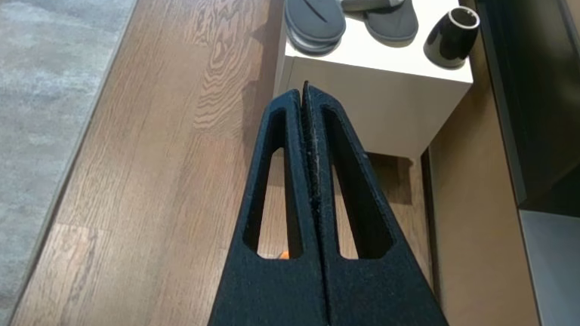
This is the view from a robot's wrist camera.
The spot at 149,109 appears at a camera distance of 1.30 metres.
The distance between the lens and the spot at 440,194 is 1.20 metres.
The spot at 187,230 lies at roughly 1.15 metres from the camera.
